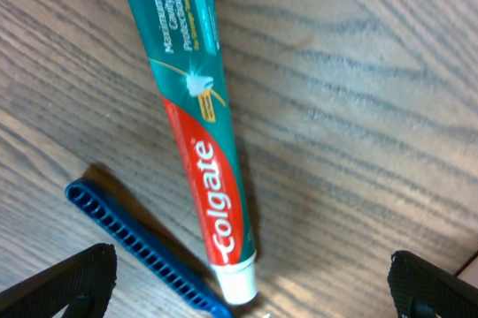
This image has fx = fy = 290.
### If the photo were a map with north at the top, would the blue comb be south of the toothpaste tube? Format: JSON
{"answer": "yes"}

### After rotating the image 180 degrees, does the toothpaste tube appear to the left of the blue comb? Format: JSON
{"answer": "yes"}

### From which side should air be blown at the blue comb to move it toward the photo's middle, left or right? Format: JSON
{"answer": "left"}

